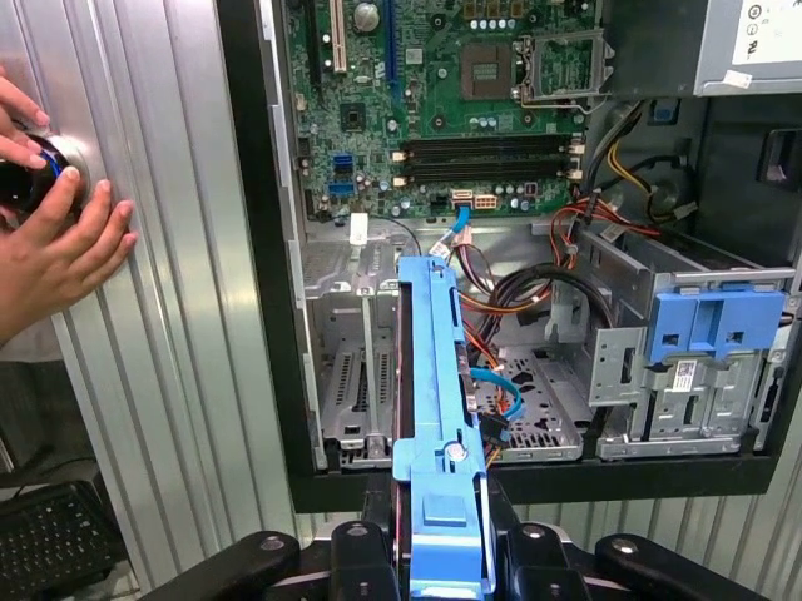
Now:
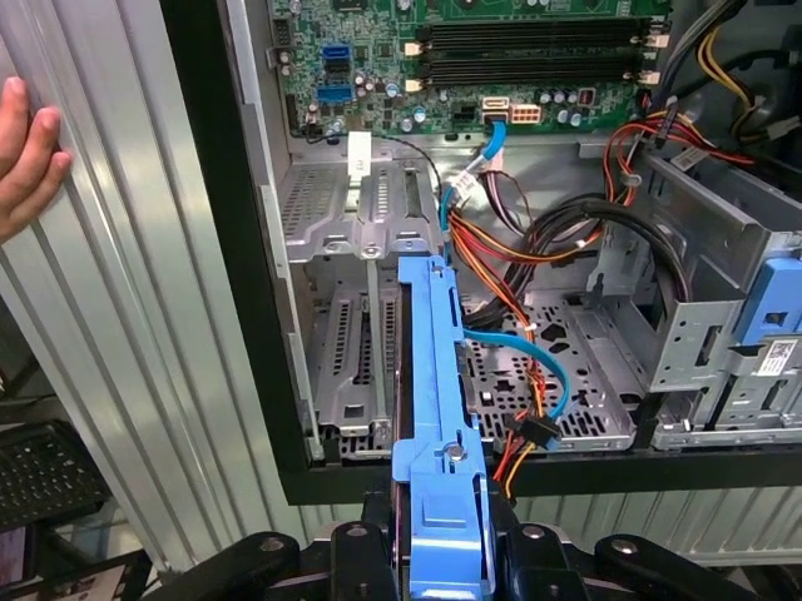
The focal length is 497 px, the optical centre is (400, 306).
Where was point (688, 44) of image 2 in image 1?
[602, 151]
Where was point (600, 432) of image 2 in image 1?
[555, 446]
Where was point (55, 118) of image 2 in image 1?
[130, 208]
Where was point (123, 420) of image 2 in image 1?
[147, 472]
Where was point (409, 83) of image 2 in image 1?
[396, 180]
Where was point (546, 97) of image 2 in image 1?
[500, 189]
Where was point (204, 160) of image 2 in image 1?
[252, 223]
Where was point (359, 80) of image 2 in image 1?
[359, 179]
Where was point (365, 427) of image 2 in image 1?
[361, 441]
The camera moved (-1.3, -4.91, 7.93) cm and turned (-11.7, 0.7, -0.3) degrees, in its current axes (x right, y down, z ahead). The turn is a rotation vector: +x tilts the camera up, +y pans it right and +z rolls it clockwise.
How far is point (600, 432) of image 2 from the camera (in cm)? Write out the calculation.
Same point in image 1: (555, 446)
Lens distortion: small
Corrected for the turn = (555, 446) rotated by (11.7, -0.7, 0.3) degrees = (543, 341)
Shift in y = 341 - 432 = -91 px
Pixels from centre = 341 - 306 = 35 px
Depth = (focal length * move down - pixels from centre * move ahead) / shift = (497 * (-4.91) - 35 * 7.93) / (-91) = (-2440.27 - 277.55) / (-91) = -2717.82 / (-91) = 29.9 cm
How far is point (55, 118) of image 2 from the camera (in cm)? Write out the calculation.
Same point in image 1: (130, 208)
Lens distortion: small
Corrected for the turn = (130, 208) rotated by (11.7, -0.7, 0.3) degrees = (105, 94)
Shift in x = 105 - 55 = 50 px
Pixels from centre = 105 - 400 = -295 px
Depth = (focal length * move right - pixels from centre * move ahead) / shift = (497 * (-1.3) - (-295) * 7.93) / 50 = (-646.1 - (-2339.35)) / 50 = 1693.25 / 50 = 33.9 cm
